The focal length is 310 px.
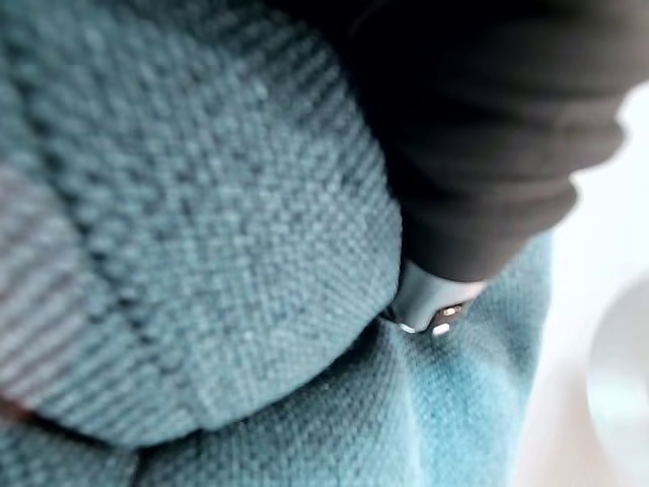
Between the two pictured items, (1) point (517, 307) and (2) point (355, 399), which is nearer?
(2) point (355, 399)

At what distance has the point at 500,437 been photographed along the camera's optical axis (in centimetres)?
9.6

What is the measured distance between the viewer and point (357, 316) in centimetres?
6.9

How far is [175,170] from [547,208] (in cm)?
6.8

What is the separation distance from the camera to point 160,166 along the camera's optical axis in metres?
0.045

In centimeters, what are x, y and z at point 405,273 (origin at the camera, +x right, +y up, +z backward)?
(1.7, -0.5, -7.4)

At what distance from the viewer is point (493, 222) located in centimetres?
6.2

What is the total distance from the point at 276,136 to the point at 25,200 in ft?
0.113

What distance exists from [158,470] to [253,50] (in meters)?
0.073

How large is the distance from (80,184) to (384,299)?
0.194 feet

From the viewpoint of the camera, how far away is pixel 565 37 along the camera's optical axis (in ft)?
0.143

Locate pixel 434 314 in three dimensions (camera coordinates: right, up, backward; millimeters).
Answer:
(25, -15, -77)

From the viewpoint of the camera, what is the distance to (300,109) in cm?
5.3

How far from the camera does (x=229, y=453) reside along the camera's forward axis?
0.057 m

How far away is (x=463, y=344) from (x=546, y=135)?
6.2 centimetres

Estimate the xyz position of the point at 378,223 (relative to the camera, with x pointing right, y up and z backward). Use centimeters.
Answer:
(1.0, 0.6, -6.5)

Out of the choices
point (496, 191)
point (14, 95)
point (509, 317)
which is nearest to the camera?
point (14, 95)

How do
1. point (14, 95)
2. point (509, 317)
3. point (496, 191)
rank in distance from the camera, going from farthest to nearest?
point (509, 317)
point (496, 191)
point (14, 95)

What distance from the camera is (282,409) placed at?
6.4cm

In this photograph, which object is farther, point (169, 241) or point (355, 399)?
point (355, 399)

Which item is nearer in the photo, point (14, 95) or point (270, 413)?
point (14, 95)

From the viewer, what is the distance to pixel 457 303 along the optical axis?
75mm

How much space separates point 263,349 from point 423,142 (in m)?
0.049
